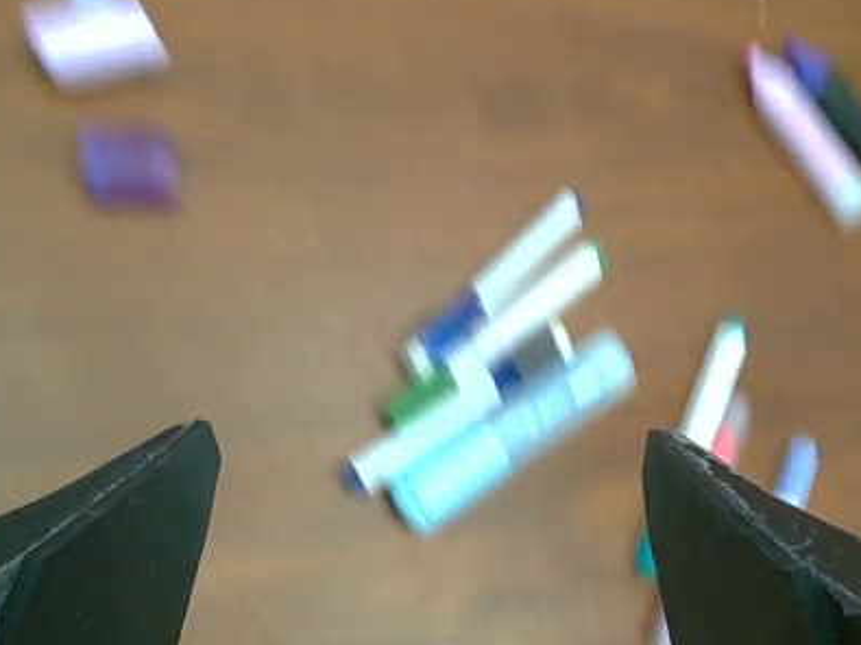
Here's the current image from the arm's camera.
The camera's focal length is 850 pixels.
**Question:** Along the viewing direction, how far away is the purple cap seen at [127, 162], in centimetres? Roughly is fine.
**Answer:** approx. 30 cm

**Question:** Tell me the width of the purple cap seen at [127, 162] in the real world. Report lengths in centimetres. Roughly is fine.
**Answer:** approx. 3 cm

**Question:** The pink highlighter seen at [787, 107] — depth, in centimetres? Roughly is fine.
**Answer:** approx. 43 cm

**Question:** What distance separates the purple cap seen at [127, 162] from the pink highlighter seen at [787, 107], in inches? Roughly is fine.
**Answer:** approx. 12 in

